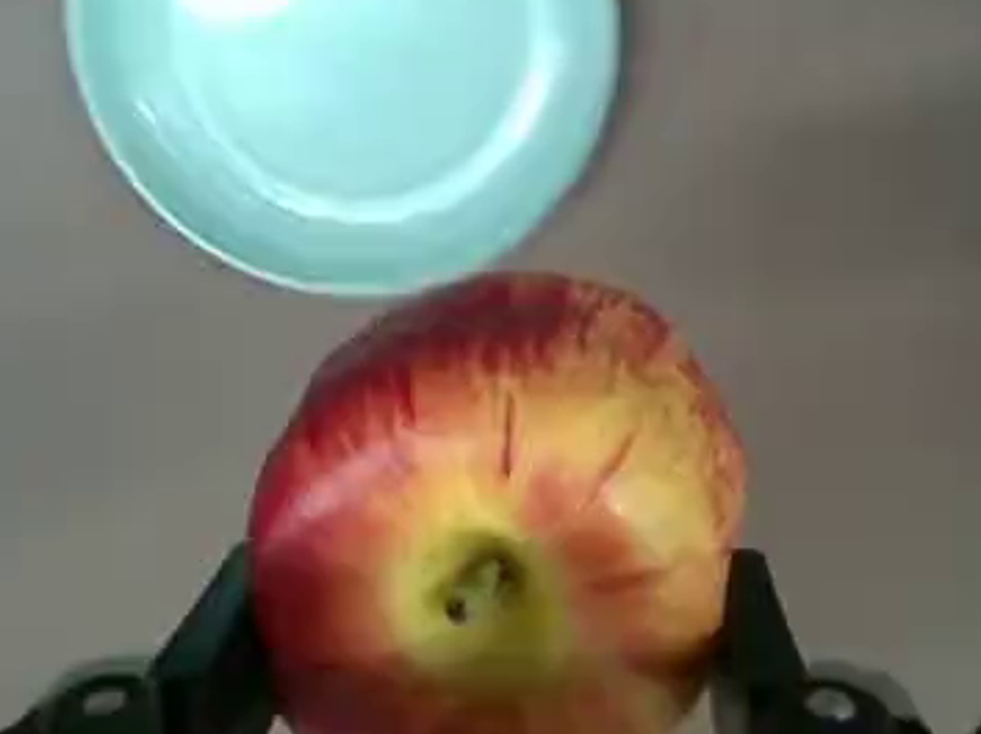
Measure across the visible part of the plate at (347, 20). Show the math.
Real size ≈ 19.6 cm
Edge pixels: (67, 15), (616, 15)
Size in pixels = 616 − 67 = 549 px
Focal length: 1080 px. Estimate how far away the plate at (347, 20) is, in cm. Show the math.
Distance from the camera = focal length × real size ÷ size in pixels = 1080 × 19.6 ÷ 549 = 38.6 cm
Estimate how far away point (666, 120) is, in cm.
40.7
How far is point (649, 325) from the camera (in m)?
0.14
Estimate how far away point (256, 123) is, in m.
0.40
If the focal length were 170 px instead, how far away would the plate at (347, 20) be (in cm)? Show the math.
Distance from the camera = focal length × real size ÷ size in pixels = 170 × 19.6 ÷ 549 = 6.1 cm
